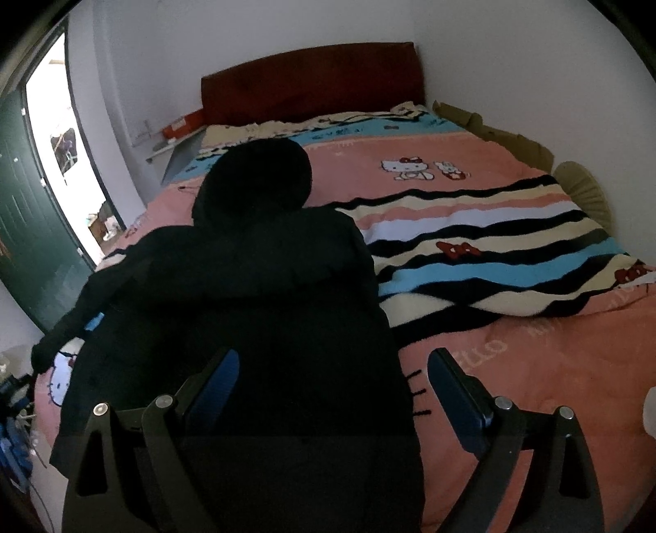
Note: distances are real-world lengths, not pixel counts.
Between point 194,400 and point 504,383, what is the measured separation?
253 millimetres

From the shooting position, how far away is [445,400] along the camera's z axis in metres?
0.09

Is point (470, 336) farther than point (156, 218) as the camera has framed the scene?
No

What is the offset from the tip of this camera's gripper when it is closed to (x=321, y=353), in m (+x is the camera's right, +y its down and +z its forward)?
(-0.013, 0.033, 0.100)

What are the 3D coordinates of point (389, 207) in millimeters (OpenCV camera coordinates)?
(117, -153, 515)

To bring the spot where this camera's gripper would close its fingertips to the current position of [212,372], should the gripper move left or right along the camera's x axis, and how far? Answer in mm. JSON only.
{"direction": "left", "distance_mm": 49}

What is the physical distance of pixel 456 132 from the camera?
87.7 centimetres

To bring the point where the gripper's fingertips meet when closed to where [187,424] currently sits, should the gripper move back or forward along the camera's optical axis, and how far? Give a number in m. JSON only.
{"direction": "back", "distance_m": 0.069}

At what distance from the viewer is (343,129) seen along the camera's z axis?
108.9 cm

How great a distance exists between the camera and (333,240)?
1.100 ft

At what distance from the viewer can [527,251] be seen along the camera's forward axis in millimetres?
354

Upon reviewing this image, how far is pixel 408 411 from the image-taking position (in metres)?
0.18

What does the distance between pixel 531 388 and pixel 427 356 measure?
0.12 metres

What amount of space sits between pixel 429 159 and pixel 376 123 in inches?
22.06

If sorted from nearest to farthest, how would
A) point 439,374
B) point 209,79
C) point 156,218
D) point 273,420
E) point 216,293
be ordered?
point 439,374 < point 273,420 < point 216,293 < point 156,218 < point 209,79

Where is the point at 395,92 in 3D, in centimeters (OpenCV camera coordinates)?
(39.4, -120.4, 127.1)

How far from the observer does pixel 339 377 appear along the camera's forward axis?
20.5 centimetres

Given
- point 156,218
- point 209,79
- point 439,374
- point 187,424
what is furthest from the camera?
point 209,79

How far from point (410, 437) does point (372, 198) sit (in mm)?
512

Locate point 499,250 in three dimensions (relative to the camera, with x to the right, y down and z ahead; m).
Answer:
(0.284, -0.049, 0.369)

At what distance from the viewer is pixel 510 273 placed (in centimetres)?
31.7

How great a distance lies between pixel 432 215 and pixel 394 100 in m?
1.33

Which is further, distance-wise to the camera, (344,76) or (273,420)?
(344,76)

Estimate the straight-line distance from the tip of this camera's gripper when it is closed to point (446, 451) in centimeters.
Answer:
13.7

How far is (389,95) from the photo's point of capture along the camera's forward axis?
128.2 cm

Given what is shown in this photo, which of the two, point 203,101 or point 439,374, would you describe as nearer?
point 439,374

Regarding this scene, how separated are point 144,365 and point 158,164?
151.4 cm
